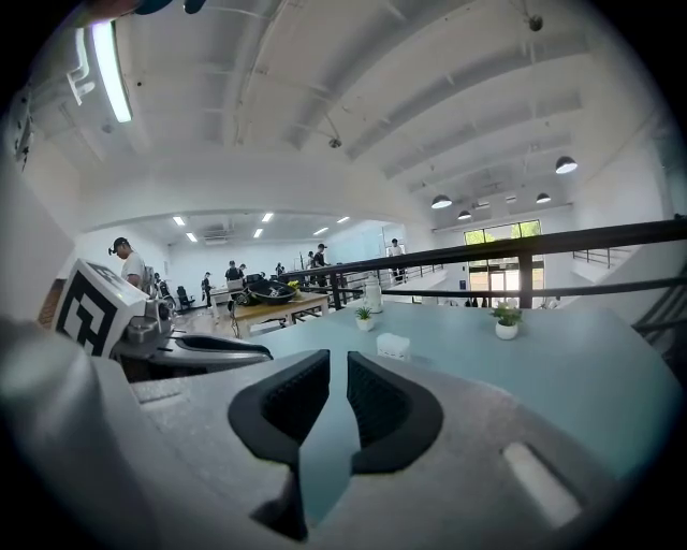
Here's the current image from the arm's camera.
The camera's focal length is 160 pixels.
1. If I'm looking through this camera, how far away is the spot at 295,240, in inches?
231.9 in
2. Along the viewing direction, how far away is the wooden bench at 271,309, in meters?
1.204 m
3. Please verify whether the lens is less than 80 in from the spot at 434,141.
no
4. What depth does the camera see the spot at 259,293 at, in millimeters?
1349 mm
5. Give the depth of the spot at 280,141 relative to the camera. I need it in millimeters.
2671 mm
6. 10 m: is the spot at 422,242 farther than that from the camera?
no
